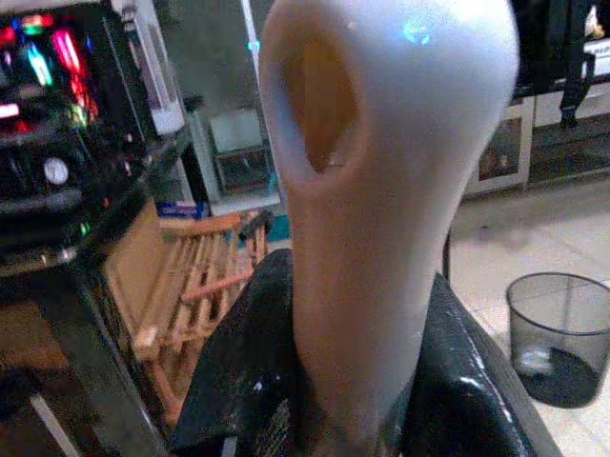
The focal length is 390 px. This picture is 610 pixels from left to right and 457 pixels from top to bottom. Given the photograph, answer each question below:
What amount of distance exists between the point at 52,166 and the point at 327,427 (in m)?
0.983

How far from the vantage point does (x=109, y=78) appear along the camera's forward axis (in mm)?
1002

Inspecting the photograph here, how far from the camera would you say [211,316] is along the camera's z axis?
2.643ft

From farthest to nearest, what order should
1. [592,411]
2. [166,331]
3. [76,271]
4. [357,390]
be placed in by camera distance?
[592,411] → [166,331] → [76,271] → [357,390]

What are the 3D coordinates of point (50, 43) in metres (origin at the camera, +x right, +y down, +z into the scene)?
(-0.692, -0.500, 1.049)

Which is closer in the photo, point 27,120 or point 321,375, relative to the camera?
point 321,375

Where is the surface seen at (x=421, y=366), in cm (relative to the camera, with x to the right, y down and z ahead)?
(1.8, 2.2, 6.1)

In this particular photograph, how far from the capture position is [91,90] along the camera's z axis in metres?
1.106

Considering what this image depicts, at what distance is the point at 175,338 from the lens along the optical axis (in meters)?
0.733

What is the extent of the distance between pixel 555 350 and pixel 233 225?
0.883 meters

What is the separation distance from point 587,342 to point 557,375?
12.2 centimetres

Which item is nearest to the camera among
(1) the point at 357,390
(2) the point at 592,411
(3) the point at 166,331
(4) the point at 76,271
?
(1) the point at 357,390

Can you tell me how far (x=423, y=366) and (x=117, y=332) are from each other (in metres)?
0.750

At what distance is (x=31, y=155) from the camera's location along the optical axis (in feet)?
2.831

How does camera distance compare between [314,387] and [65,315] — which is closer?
[314,387]

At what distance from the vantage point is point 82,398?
774 mm

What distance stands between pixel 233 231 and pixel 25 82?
699mm

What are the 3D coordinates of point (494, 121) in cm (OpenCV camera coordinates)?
(3.0, -1.7, 6.2)

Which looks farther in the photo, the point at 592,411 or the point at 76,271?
the point at 592,411

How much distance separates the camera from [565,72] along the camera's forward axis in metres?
1.075

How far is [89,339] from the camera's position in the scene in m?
0.647

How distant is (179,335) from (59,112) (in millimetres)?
773

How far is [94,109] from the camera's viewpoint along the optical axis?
1.114m
